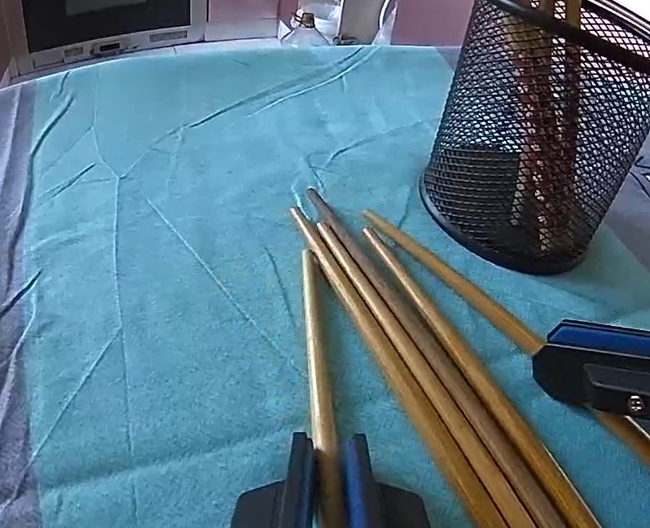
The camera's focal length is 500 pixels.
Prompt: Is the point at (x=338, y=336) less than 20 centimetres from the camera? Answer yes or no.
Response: Yes.

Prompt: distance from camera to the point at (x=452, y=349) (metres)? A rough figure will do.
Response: 0.15

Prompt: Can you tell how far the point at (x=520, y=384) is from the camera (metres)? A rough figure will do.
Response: 0.15

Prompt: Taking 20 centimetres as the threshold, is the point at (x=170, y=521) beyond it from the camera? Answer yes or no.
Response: No.

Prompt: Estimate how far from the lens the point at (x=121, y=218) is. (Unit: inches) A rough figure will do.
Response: 7

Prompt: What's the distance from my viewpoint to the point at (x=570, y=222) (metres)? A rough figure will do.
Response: 0.17

